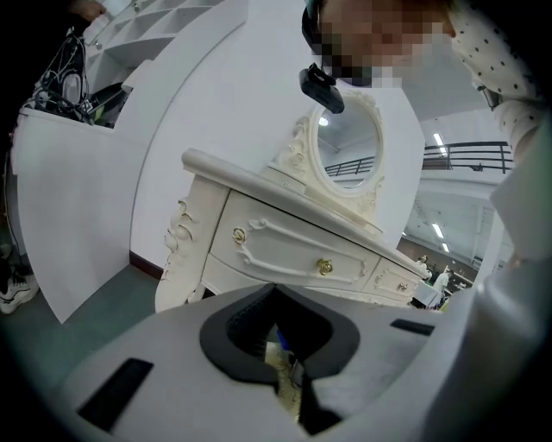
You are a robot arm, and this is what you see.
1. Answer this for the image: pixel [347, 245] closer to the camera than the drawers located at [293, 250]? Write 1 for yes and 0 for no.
0
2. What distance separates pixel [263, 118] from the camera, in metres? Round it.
0.54 m
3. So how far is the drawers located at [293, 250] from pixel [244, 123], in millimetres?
634 mm
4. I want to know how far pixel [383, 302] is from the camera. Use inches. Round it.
13 in
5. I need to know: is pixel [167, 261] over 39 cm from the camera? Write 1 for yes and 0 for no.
0
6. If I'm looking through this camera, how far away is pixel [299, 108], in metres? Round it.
0.55 m
